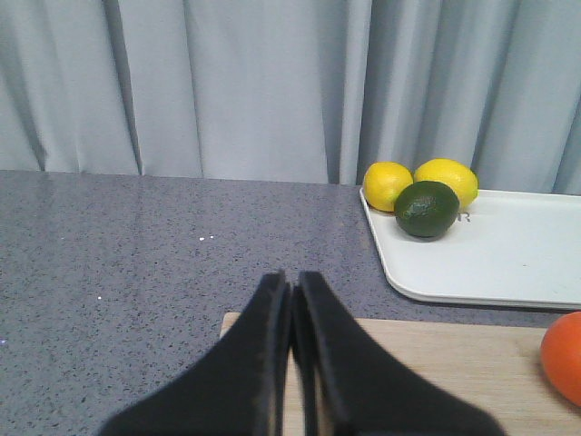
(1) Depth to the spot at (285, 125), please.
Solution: ~64.1 centimeters
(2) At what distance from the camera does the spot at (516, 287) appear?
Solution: ~44.6 centimeters
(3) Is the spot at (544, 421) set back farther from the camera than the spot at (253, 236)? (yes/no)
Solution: no
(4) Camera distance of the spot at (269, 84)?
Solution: ~61.6 centimeters
